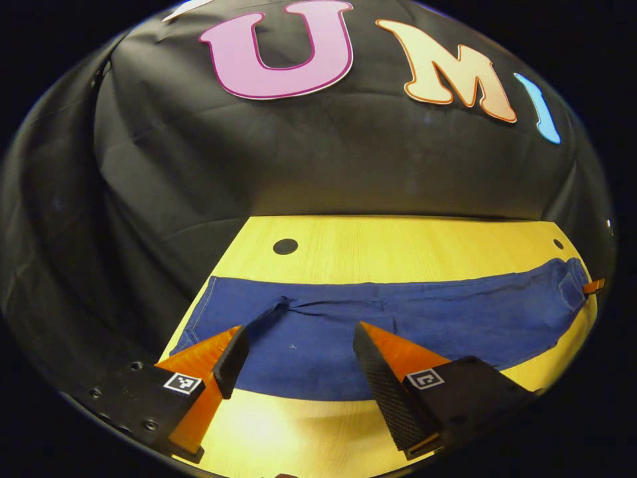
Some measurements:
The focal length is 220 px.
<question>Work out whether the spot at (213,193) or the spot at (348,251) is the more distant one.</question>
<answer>Given the spot at (213,193) and the spot at (348,251), the farther one from the lens is the spot at (213,193).</answer>
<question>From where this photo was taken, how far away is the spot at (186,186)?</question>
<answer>Along the camera's viewing axis, the spot at (186,186) is 448 millimetres out.</answer>
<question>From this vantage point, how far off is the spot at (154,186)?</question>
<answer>The spot at (154,186) lies at roughly 412 millimetres from the camera.</answer>
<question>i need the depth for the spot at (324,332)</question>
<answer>The estimated depth of the spot at (324,332) from the camera is 262 millimetres.</answer>
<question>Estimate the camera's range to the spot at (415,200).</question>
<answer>Looking through the camera, the spot at (415,200) is about 454 millimetres away.</answer>
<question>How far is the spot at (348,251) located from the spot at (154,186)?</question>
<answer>distance from the spot at (348,251) to the spot at (154,186) is roughly 513 millimetres</answer>
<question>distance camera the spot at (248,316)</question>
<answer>The camera sees the spot at (248,316) at a depth of 288 millimetres.</answer>
